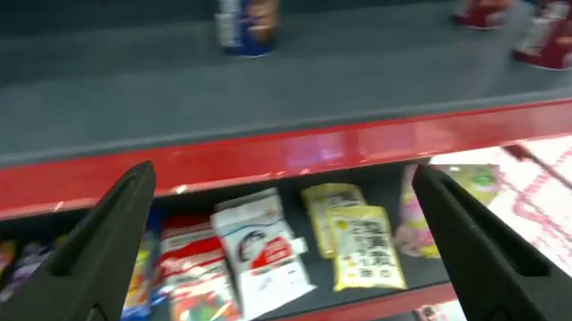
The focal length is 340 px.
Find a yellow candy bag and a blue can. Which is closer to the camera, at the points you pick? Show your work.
Yellow candy bag: at (367, 265), depth ≈ 65.1 cm
Blue can: at (247, 16), depth ≈ 37.2 cm
Comparison: 37.2 < 65.1
Answer: blue can
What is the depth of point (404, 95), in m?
0.34
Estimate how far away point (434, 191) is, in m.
0.12
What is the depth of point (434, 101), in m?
0.33
